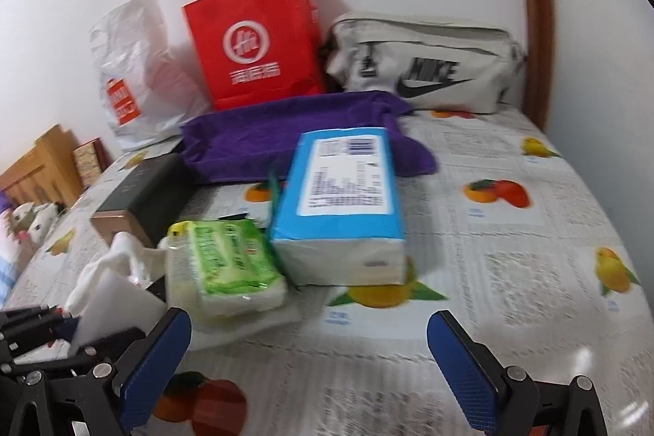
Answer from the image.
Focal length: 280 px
Imagine sliding the purple towel at (230,146) to where the tissue box at (338,227) is: how far left/right, up/down and forward/back does it go, by the camera's axes? I need it in inches. Use signs: + is right and down and forward. Answer in JSON. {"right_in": 5.8, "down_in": 5.3, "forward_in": -9.8}
Is the tissue box at (338,227) too wide for a 2 inches grip? Answer in JSON. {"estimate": true}
